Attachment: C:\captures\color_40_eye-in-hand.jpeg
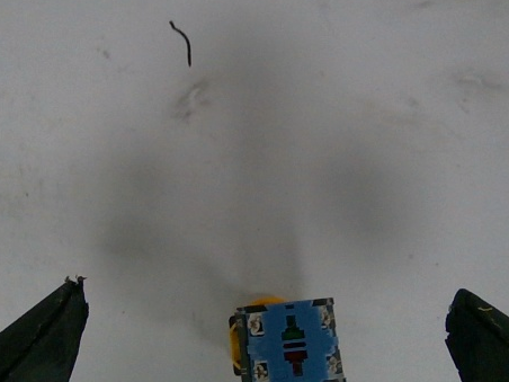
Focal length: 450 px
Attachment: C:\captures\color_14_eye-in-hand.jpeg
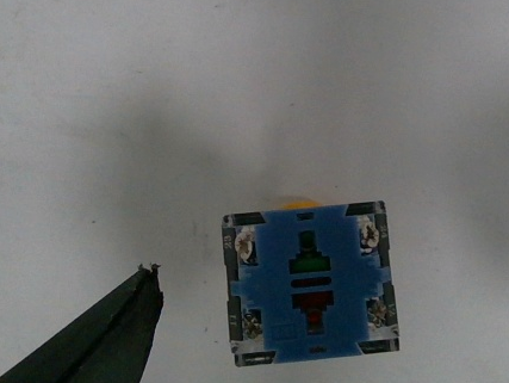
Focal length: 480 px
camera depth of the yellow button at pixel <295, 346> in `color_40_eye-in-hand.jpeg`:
158 millimetres
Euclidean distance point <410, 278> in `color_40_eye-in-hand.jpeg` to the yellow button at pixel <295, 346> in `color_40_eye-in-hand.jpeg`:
117 millimetres
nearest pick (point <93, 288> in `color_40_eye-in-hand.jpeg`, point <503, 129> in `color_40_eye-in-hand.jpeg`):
Point <93, 288> in `color_40_eye-in-hand.jpeg`
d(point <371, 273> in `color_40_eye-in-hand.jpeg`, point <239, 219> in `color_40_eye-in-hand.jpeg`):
78 millimetres
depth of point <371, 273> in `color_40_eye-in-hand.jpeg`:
250 millimetres
